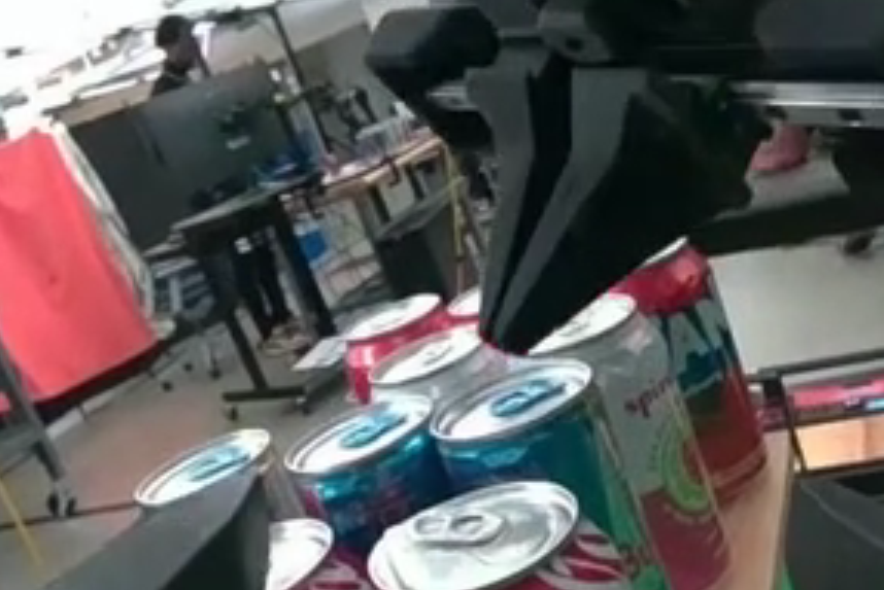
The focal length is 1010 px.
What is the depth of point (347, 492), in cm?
30.5
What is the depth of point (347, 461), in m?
0.307
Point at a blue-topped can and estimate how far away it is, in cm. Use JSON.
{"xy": [363, 464], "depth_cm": 30.5}
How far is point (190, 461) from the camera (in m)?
0.369
